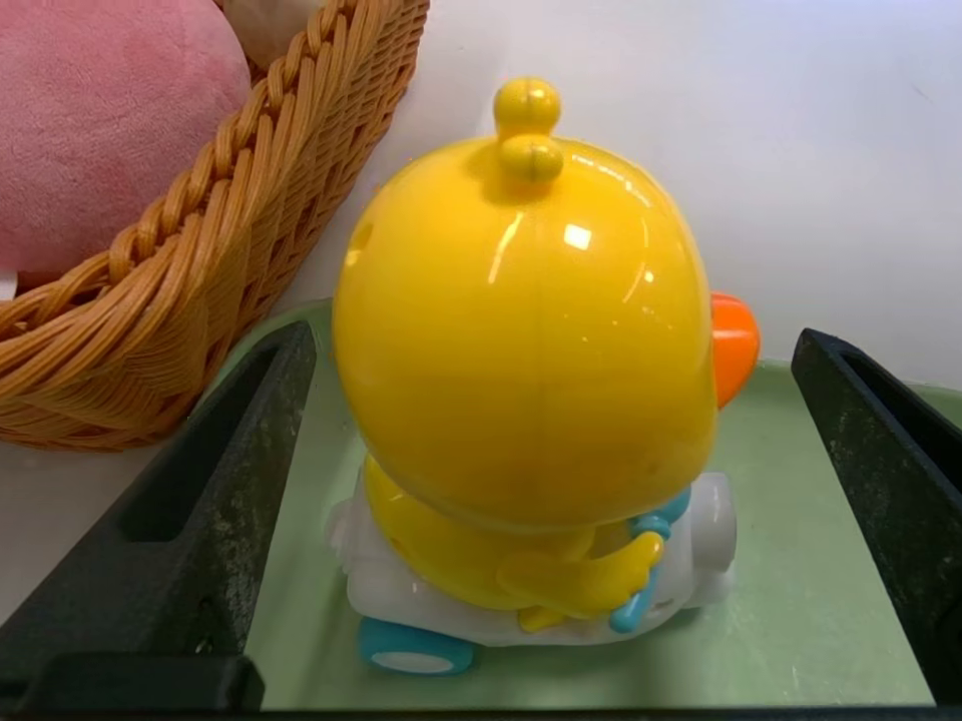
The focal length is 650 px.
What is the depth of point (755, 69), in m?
0.325
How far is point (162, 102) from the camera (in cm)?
17.5
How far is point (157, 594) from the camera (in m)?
0.067
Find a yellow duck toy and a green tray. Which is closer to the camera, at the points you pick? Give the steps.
Yellow duck toy: pixel (545, 356), depth ≈ 6.9 cm
Green tray: pixel (800, 644), depth ≈ 15.6 cm
Comparison: 6.9 < 15.6
Closer to the camera: yellow duck toy
